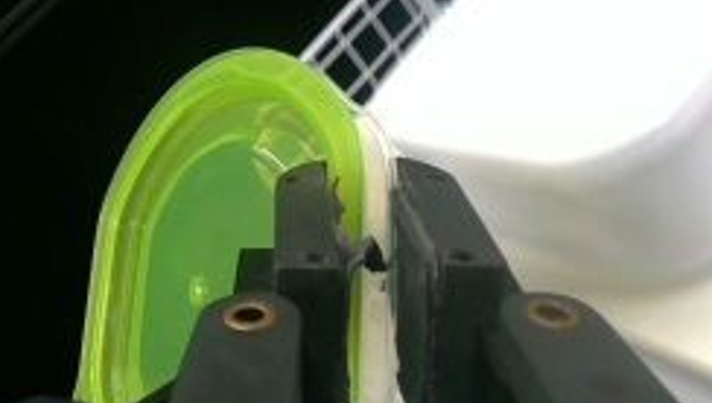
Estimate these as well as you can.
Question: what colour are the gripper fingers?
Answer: The gripper fingers are black.

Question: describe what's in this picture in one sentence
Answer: A black two-fingered gripper is closed around the edge of a translucent yellow-green plastic item, with a white object on the right and a bit of white grid behind.

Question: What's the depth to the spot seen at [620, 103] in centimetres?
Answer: 16.7

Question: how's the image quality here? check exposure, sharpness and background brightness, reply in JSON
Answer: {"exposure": "uneven, upper right blown out", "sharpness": "somewhat soft", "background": "very dark on the left, very bright on the right"}

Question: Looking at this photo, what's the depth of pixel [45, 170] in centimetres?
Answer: 108.3

